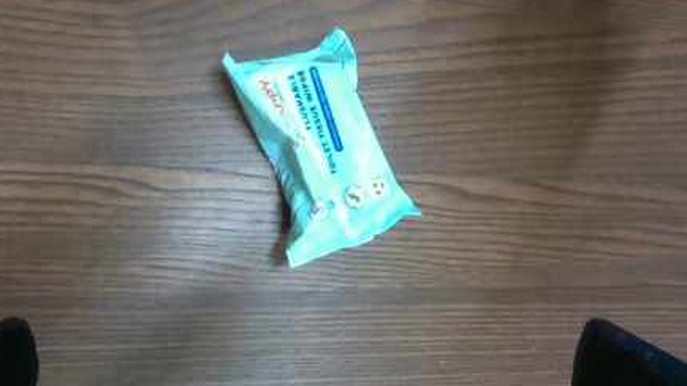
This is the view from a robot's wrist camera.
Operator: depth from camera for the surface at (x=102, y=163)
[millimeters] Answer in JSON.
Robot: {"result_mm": 275}
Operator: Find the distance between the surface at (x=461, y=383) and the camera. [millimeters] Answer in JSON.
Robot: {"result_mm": 337}
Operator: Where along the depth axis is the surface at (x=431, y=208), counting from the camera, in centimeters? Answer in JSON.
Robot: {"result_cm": 33.9}
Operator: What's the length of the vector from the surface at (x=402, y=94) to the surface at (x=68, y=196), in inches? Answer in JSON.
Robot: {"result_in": 8.4}
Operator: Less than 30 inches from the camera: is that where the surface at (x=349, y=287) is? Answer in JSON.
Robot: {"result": true}
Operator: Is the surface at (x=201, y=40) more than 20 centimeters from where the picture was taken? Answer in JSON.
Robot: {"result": true}
